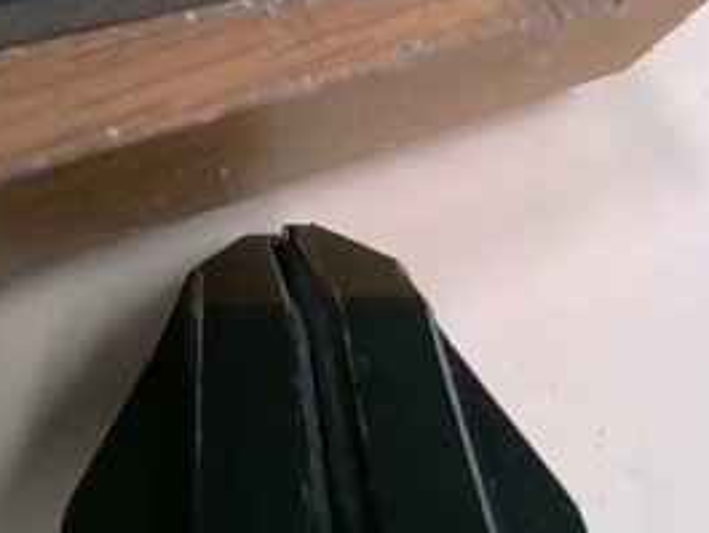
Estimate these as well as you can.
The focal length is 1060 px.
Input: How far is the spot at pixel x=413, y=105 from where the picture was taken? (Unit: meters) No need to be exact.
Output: ~0.11 meters.
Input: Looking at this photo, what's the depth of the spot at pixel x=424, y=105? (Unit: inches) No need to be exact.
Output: ~4 inches.
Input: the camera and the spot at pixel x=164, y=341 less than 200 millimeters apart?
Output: Yep.
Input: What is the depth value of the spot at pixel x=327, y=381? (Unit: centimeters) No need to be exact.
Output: ~7 centimeters.
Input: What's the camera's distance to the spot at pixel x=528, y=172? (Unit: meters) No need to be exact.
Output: ~0.13 meters.
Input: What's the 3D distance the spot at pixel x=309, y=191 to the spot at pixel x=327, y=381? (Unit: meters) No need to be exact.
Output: ~0.04 meters.
